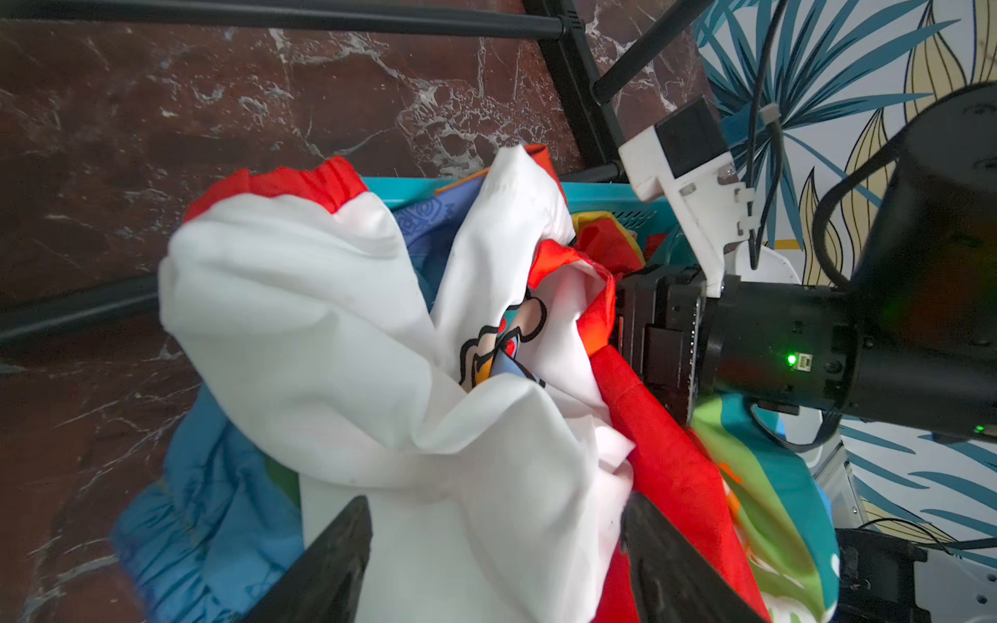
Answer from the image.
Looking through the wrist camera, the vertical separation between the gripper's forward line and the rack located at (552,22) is 6.9 in up.
